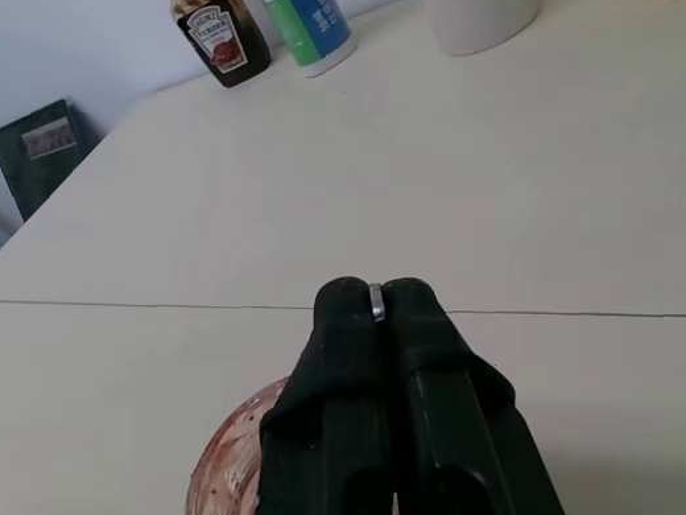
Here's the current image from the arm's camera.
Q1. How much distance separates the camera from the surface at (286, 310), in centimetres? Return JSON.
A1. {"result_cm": 28.0}

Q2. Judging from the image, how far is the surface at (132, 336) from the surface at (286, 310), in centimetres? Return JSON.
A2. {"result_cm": 12.1}

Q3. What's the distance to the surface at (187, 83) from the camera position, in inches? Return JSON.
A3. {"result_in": 27.6}

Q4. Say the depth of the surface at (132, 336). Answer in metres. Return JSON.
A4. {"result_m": 0.333}

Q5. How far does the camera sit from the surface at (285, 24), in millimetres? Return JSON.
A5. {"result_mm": 465}

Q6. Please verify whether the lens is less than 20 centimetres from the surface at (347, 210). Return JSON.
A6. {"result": false}

